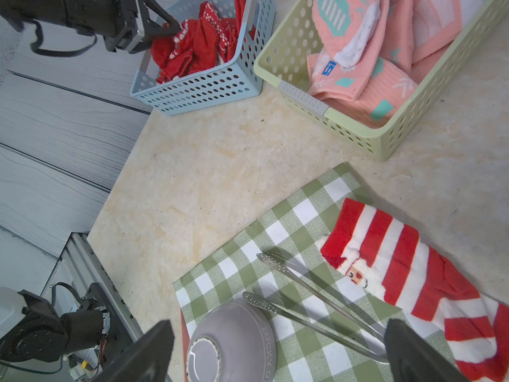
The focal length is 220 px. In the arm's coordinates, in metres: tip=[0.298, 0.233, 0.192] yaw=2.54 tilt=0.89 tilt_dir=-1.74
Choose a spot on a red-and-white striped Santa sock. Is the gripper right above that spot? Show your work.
Red-and-white striped Santa sock: at (394, 259)
Spot straight below the gripper: (352, 297)
Error right in the image ≈ 0.048 m
Error up in the image ≈ 0.035 m
Image right, in the arm's axes = (cos(yaw), sin(yaw)) = (cos(2.54), sin(2.54)) = (-0.824, 0.566)
Image up, in the arm's axes = (-sin(yaw), cos(yaw)) = (-0.566, -0.824)
Move = error right × image right + error up × image up = 0.048 × (-0.824, 0.566) + 0.035 × (-0.566, -0.824) = (-0.059, -0.002) m
Goal = tip + move = (0.298, 0.233) + (-0.059, -0.002) = (0.239, 0.231) m
Length of the move = √((-0.059)² + (-0.002)²) = 0.059 m
Lined up (within 0.02 m)? 0.059 ≥ 0.02, so no
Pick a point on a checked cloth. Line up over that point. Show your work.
Checked cloth: at (243, 262)
Spot straight below the gripper: (352, 297)
Error right in the image ≈ -0.148 m
Error up in the image ≈ 0.038 m
Image right, in the arm's axes = (cos(yaw), sin(yaw)) = (cos(2.54), sin(2.54)) = (-0.824, 0.566)
Image up, in the arm's axes = (-sin(yaw), cos(yaw)) = (-0.566, -0.824)
Move = error right × image right + error up × image up = -0.148 × (-0.824, 0.566) + 0.038 × (-0.566, -0.824) = (0.100, -0.115) m
Goal = tip + move = (0.298, 0.233) + (0.100, -0.115) = (0.398, 0.118) m
Length of the move = √(0.100² + (-0.115)²) = 0.152 m
Already lined up (within 0.02 m)? 0.152 ≥ 0.02, so no
